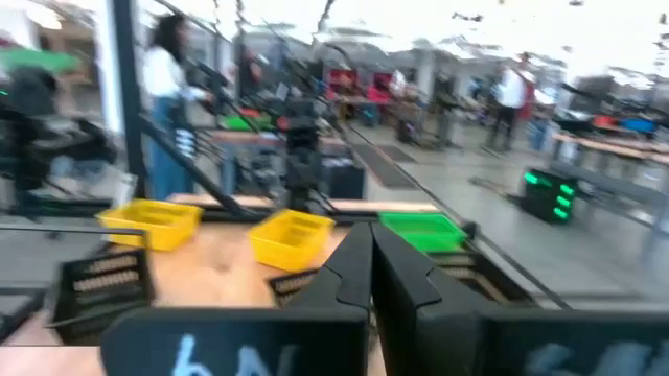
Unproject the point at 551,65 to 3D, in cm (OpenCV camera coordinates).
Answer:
(289.9, -166.7, 444.2)

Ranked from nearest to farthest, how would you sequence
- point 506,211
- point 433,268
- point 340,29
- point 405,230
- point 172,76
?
1. point 433,268
2. point 405,230
3. point 172,76
4. point 506,211
5. point 340,29

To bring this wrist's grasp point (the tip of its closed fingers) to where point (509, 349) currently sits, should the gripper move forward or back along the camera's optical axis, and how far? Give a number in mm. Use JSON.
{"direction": "back", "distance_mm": 73}

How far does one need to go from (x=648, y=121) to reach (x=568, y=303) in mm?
2604

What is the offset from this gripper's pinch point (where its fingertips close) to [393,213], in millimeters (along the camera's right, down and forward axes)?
(125, 37, 665)

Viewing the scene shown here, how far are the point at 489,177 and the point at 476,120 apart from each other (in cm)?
104.7

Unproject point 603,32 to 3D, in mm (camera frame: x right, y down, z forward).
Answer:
(3393, -1981, 4186)

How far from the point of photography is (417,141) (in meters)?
4.95

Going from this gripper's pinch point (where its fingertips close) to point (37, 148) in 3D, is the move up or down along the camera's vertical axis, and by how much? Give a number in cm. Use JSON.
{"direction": "up", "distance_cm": 11.1}

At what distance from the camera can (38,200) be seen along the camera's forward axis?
759 mm

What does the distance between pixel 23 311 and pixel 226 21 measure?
348.8 centimetres

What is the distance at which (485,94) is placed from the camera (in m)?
4.68

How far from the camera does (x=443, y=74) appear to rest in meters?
4.62

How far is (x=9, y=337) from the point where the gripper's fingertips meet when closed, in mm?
529

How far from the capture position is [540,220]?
330.1 cm

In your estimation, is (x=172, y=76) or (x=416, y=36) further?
(x=416, y=36)

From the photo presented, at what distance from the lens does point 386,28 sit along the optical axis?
4407 millimetres

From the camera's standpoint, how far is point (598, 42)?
4.23m

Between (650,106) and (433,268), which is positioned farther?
(650,106)

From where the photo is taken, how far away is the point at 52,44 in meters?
3.22

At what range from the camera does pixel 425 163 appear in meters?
4.39

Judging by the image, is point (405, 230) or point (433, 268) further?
point (405, 230)

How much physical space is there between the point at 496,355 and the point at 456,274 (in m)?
0.65

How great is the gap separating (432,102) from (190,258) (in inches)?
183.27

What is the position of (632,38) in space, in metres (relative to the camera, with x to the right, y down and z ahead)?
(3.688, -1.877, 4.109)

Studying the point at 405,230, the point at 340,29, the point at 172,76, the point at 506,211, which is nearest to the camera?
the point at 405,230

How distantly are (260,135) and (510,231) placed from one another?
2.42 meters
